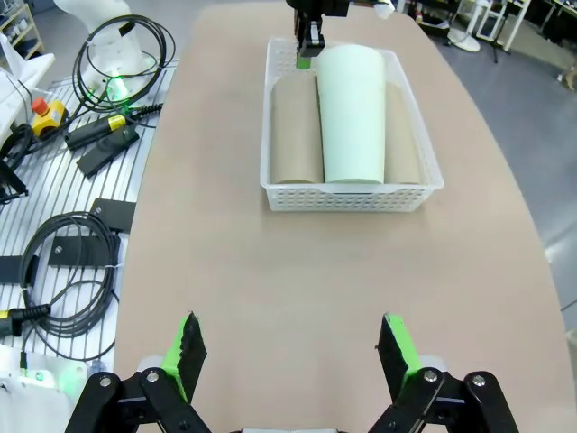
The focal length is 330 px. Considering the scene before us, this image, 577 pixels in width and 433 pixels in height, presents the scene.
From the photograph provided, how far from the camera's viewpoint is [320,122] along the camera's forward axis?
0.379 meters

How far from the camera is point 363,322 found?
345mm

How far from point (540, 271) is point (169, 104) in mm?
649

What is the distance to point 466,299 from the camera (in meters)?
0.360

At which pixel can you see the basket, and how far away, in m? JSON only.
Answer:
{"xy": [343, 201], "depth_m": 0.381}

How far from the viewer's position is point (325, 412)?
29.5 cm

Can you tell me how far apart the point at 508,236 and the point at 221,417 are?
445 millimetres

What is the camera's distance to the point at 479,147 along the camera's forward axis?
0.491m

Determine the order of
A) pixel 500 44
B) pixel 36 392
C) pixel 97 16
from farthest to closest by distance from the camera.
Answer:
1. pixel 500 44
2. pixel 97 16
3. pixel 36 392

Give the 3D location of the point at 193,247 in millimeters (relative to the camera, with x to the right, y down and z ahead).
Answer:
(-116, 23, 379)

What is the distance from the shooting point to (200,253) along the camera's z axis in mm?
376

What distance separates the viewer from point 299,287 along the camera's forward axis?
36.1 centimetres

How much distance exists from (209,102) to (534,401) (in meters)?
0.658

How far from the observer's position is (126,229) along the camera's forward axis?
0.529m

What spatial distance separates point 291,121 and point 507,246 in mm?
346

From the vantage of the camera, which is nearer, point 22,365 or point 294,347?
point 294,347

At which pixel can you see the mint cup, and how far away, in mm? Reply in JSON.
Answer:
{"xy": [352, 112], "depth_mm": 329}

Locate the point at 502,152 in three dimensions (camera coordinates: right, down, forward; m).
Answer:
(1.347, -0.482, 1.737)

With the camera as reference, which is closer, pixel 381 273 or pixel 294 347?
pixel 294 347
